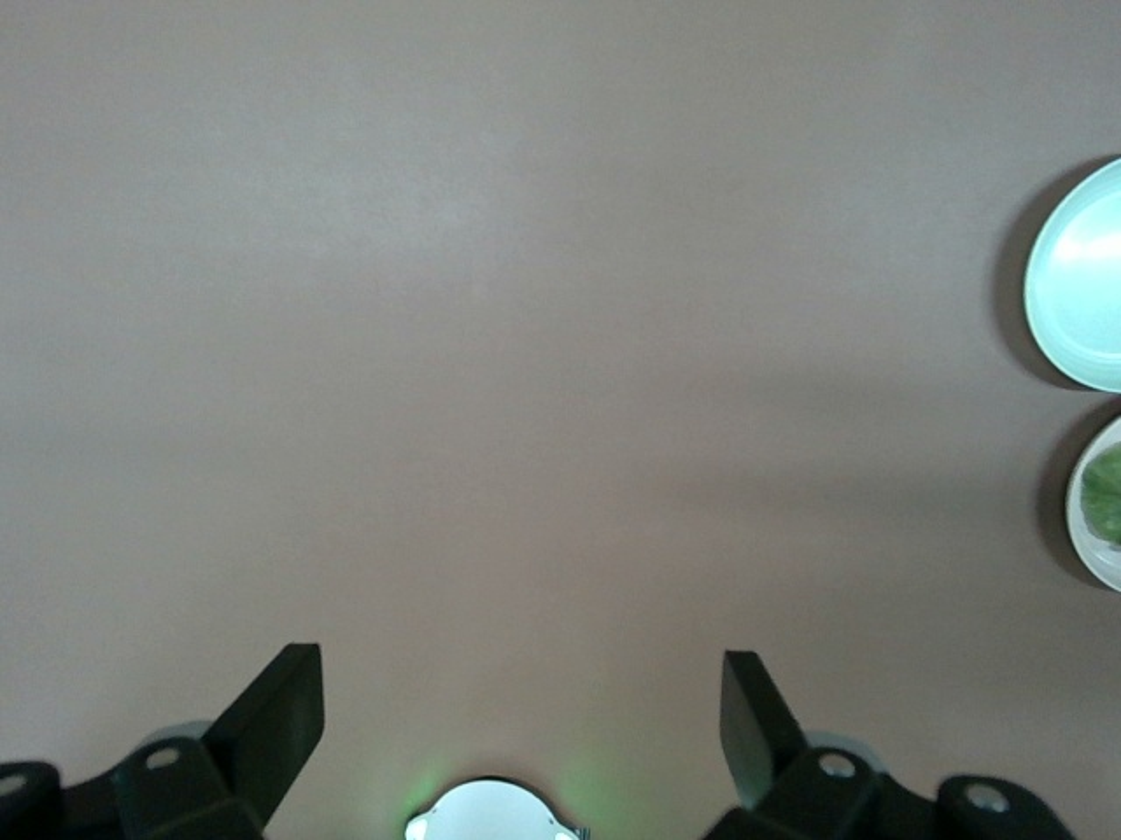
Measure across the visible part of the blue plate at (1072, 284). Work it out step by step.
True span ≈ 15.3 cm
Edges: (1072, 191), (1072, 378)
Apparent span = 378 - 191 = 187 px
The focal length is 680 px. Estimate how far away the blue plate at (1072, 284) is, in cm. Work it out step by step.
Depth = focal length · true span / apparent span = 680 · 15.3 / 187 = 55.6 cm
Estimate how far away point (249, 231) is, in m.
0.61
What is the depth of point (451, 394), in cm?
62.9
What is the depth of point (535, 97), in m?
0.57
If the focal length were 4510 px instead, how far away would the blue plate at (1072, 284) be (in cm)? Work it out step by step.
Depth = focal length · true span / apparent span = 4510 · 15.3 / 187 = 369.0 cm
